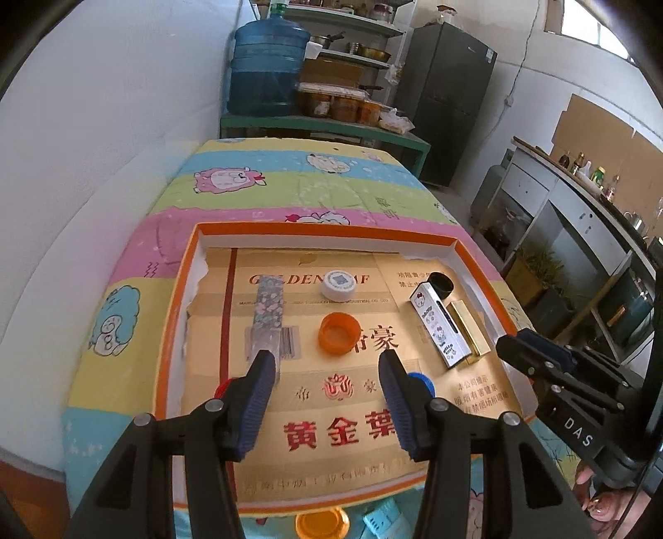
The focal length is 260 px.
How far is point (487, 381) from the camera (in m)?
0.192
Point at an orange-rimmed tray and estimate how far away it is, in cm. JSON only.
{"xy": [195, 248], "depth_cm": 20.9}
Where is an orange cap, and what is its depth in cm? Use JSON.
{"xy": [338, 331], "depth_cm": 19.2}
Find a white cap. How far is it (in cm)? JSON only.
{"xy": [339, 284], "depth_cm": 21.8}
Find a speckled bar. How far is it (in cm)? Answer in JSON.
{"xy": [267, 315], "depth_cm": 17.2}
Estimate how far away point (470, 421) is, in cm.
6.8
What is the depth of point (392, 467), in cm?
13.5
